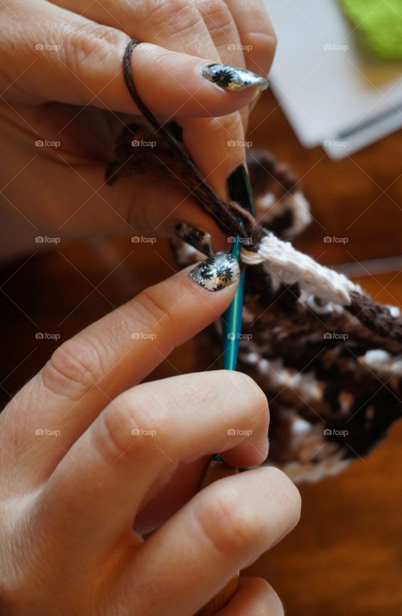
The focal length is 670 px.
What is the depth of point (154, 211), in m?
0.19
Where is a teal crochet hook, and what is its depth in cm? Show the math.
Position in the image: (237, 305)
Edge pixels: (229, 369), (242, 164)
Size in pixels = sqrt((242 - 229)**2 + (369 - 164)**2) = 205 px
Real size ~ 5.5 cm
Depth = focal length * real size / size in pixels = 670 * 5.5 / 205 = 18.0 cm
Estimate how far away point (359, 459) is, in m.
0.20
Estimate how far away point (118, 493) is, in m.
0.14
